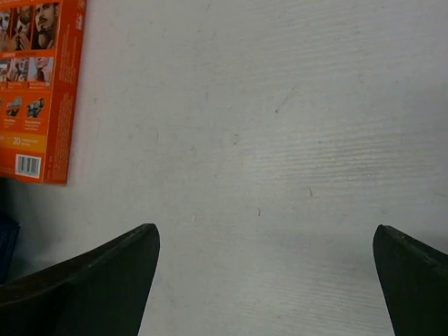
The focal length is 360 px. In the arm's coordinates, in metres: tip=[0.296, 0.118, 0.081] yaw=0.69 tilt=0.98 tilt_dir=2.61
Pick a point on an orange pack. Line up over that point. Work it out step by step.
Orange pack: at (36, 46)
Where the gripper would land: (320, 215)
Offset right in the image ≈ -0.245 m
Offset up in the image ≈ 0.140 m
Image right, in the arm's axes = (cos(yaw), sin(yaw)) = (cos(0.69), sin(0.69)) = (0.771, 0.637)
Image up, in the arm's axes = (-sin(yaw), cos(yaw)) = (-0.637, 0.771)
Move = offset right × image right + offset up × image up = -0.245 × (0.771, 0.637) + 0.140 × (-0.637, 0.771) = (-0.278, -0.048) m
Goal = tip + move = (0.296, 0.118) + (-0.278, -0.048) = (0.018, 0.070) m
Length of the move = √((-0.278)² + (-0.048)²) = 0.282 m
Lined up before moving (within 0.02 m)? 0.282 ≥ 0.02, so no
